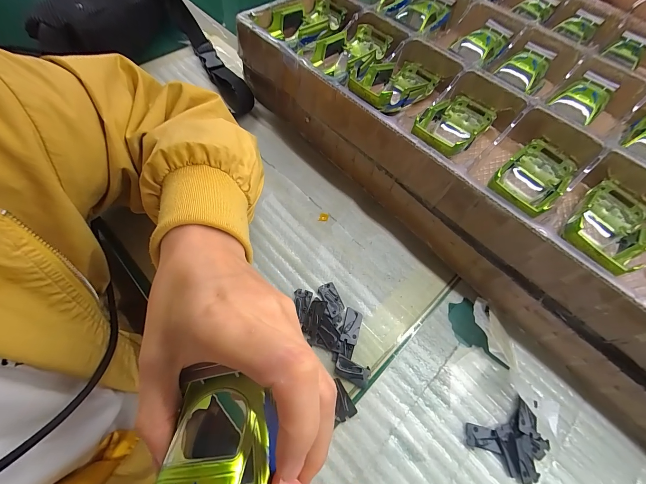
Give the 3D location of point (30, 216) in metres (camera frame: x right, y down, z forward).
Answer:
(-0.194, -0.017, 0.184)

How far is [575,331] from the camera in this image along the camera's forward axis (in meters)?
0.235

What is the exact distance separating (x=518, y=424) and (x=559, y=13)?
1.879ft

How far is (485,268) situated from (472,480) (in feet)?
0.609

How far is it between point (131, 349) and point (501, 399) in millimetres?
360

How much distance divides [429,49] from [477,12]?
12.4 cm

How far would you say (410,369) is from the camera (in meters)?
0.259

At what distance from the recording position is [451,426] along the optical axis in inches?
9.34

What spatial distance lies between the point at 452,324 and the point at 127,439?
0.338 m

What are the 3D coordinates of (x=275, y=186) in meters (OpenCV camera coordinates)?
(-0.059, -0.069, 0.344)

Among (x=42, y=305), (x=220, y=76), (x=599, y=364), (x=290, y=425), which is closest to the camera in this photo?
(x=290, y=425)

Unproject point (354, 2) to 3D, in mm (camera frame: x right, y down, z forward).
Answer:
(43, -325, 375)

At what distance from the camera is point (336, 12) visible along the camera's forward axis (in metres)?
0.395

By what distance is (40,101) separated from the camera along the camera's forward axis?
172mm

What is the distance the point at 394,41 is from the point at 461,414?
42.3 centimetres

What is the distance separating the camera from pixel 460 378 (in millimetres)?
255

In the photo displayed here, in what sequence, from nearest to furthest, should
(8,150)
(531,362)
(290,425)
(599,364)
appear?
1. (290,425)
2. (8,150)
3. (599,364)
4. (531,362)

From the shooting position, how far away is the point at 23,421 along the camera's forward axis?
18.2cm

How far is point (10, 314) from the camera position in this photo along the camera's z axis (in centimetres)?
16.8

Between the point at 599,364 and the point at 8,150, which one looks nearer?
the point at 8,150

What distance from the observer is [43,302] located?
192 millimetres

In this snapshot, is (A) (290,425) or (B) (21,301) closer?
(A) (290,425)

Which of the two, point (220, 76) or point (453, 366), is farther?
point (220, 76)
